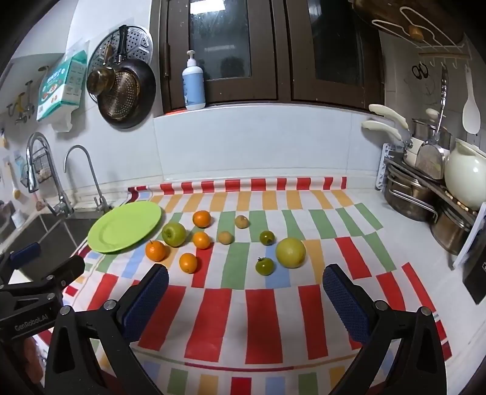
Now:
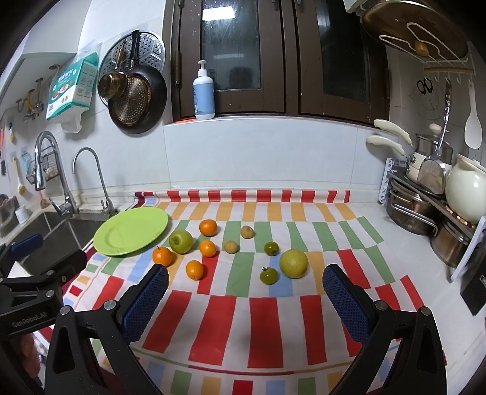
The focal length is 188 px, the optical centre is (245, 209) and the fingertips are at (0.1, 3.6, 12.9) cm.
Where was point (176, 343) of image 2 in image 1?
[171, 340]
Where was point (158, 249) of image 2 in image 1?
[151, 243]
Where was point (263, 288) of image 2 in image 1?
[259, 279]
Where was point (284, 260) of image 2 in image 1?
[280, 250]
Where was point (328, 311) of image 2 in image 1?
[328, 301]
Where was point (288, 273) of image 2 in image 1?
[285, 263]
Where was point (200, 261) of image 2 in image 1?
[194, 254]
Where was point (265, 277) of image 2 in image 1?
[261, 267]
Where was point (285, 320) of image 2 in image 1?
[283, 312]
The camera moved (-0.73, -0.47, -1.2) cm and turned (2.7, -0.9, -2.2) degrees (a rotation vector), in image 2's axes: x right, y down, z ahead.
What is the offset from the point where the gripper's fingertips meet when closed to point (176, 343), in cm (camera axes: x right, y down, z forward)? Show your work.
Same point in image 1: (171, 340)
Lens distortion: too large to triangulate
Estimated depth ≈ 19.2 cm
Right of the camera ≈ -9.3 cm
Down from the camera ≈ 18.2 cm
Offset = (right, down, depth) − fingertips = (-9.3, 18.2, 19.2) − (0.1, 3.6, 12.9) = (-9.4, 14.6, 6.3) cm
Between the fingers? no
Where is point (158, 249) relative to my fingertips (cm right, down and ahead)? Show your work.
Same point in image 1: (151, 243)
Lens distortion: too large to triangulate
Estimated depth ≈ 32.0 cm
Right of the camera ≈ -16.4 cm
Down from the camera ≈ 7.6 cm
Offset = (right, down, depth) − fingertips = (-16.4, 7.6, 32.0) − (0.1, 3.6, 12.9) = (-16.5, 4.0, 19.1) cm
Between the fingers? no
